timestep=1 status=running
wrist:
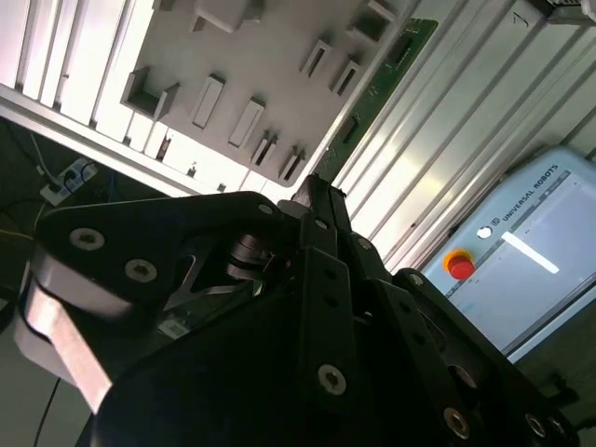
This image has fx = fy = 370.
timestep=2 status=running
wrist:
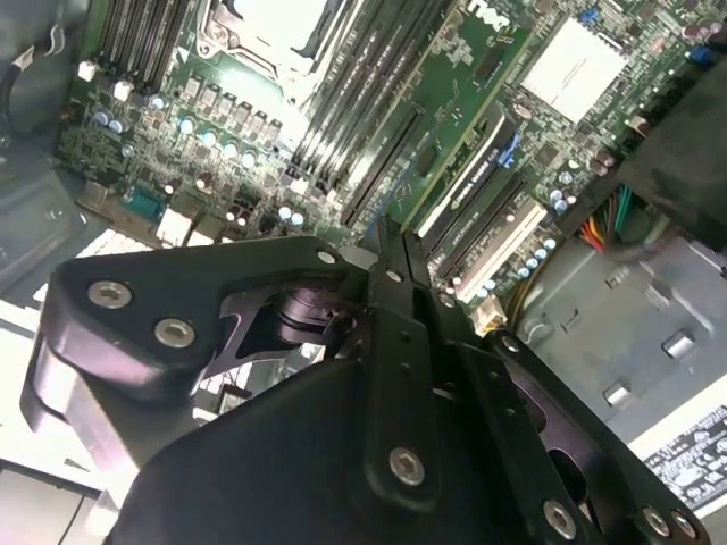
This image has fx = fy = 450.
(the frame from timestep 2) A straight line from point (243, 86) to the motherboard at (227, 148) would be 3.8 cm long.
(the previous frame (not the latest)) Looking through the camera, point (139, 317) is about 6.9 cm away.
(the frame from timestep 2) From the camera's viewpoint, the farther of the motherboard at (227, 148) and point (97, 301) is the motherboard at (227, 148).
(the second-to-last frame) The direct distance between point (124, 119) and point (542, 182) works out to 47.3 cm.
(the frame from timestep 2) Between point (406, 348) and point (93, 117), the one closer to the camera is point (406, 348).
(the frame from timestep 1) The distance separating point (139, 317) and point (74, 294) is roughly 1.3 cm.
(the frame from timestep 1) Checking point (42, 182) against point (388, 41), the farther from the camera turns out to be point (42, 182).
